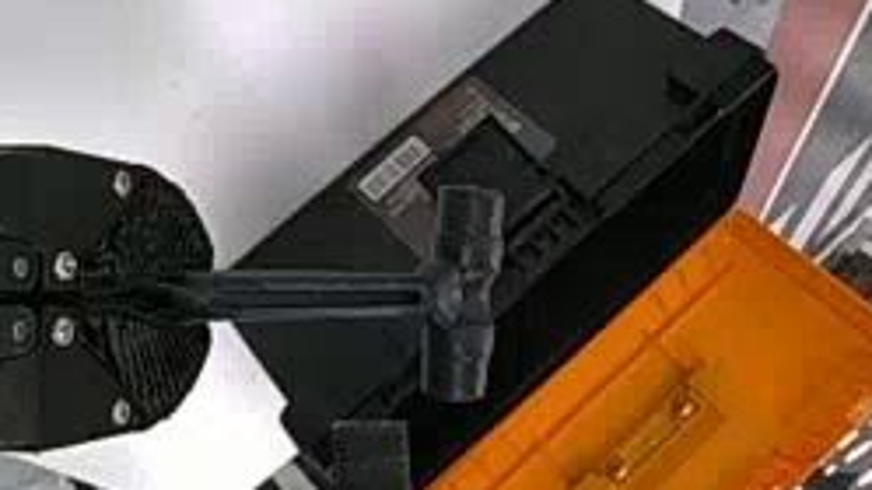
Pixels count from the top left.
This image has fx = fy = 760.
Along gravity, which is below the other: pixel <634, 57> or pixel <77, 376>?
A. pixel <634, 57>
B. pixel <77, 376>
A
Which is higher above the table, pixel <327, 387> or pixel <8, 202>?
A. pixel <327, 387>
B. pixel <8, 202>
B
